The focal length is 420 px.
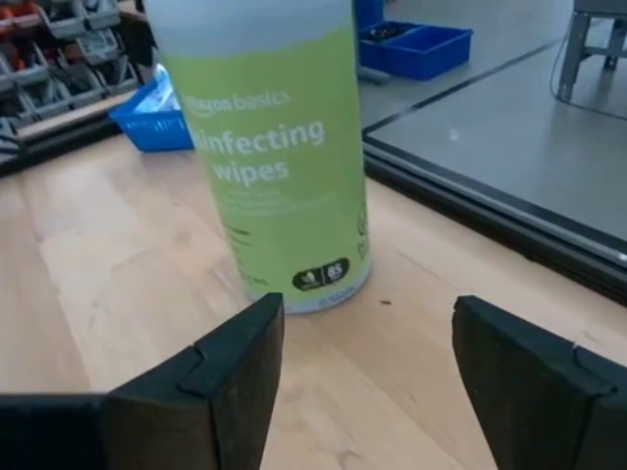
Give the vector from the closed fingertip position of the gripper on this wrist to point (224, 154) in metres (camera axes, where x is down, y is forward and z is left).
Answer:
(-0.062, 0.119, 0.061)

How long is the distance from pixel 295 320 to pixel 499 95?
268.9 centimetres

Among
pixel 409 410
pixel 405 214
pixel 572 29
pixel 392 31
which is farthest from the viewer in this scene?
pixel 392 31

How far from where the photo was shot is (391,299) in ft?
0.999

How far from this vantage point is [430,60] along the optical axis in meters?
2.800

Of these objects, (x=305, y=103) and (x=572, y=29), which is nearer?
(x=305, y=103)

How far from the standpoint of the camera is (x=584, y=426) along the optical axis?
5.8 cm

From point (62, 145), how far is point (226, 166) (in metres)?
0.475

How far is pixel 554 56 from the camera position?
2.885 m

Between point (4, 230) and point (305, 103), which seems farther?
point (4, 230)

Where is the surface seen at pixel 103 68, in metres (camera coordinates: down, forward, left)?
(-0.776, 1.984, 0.977)

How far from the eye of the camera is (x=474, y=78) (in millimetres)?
2800

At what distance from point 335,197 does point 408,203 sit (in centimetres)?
15.6

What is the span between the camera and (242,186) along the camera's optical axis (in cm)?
23.8

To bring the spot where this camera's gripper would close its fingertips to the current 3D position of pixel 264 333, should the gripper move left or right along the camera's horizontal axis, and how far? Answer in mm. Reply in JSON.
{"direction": "left", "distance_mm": 23}

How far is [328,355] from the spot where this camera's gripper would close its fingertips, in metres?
0.176

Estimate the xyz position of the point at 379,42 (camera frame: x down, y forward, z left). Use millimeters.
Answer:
(-1361, 2971, -467)

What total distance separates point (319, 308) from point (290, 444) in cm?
9.6

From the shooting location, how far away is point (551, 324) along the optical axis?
267mm

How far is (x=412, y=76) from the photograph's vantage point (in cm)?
287.8

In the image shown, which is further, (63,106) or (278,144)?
(63,106)

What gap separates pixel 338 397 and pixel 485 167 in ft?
6.349

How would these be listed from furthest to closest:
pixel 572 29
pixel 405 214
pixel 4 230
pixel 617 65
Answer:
1. pixel 617 65
2. pixel 572 29
3. pixel 4 230
4. pixel 405 214

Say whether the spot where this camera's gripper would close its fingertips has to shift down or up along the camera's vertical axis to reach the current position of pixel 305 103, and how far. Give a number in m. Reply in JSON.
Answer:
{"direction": "up", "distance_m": 0.085}

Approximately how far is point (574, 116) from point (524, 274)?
2.383m

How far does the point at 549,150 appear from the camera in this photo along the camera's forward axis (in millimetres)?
2001

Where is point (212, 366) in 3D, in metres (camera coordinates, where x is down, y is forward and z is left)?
(0.021, 0.067, 0.016)
